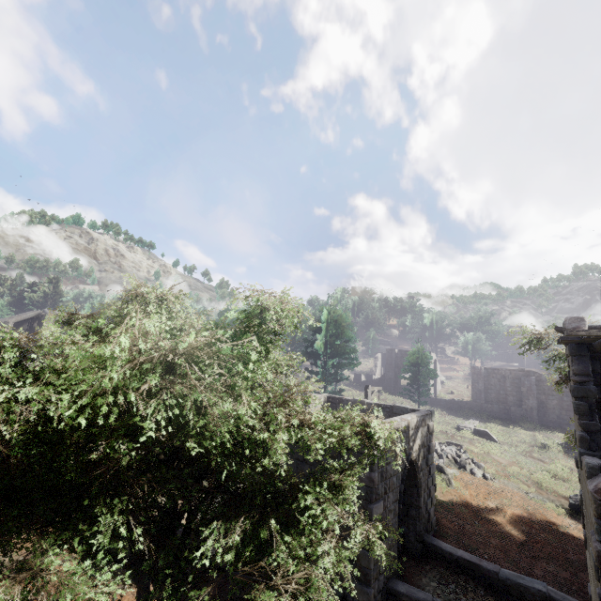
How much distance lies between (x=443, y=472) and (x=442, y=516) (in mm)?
4718

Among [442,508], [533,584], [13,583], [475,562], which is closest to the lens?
[13,583]

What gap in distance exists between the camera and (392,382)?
138 feet

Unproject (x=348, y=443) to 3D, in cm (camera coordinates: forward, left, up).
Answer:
(497, -80, -237)

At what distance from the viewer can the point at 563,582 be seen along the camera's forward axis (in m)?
11.1

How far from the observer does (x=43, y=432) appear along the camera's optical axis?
14.2 feet

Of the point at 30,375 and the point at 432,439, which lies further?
the point at 432,439

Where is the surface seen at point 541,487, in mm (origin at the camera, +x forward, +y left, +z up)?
(18953, -15192, -11816)

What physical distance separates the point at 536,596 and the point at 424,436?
5.18 m

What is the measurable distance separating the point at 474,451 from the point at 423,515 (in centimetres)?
1507

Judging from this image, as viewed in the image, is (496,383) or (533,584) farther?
(496,383)

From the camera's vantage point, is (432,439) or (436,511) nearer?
(432,439)

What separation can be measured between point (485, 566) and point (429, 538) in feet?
6.15

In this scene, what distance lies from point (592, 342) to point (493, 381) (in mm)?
32517

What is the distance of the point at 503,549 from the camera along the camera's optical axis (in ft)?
40.5

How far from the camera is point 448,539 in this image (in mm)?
12141

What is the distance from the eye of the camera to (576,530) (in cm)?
1469

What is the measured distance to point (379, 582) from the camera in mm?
8742

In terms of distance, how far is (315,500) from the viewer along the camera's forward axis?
504 cm

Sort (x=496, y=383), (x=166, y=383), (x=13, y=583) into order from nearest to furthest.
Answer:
(x=166, y=383), (x=13, y=583), (x=496, y=383)

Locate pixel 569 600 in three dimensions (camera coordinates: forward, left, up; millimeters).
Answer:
(8898, -7967, -8885)

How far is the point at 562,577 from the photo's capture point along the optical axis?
11.4 meters

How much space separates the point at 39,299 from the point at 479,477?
77851mm
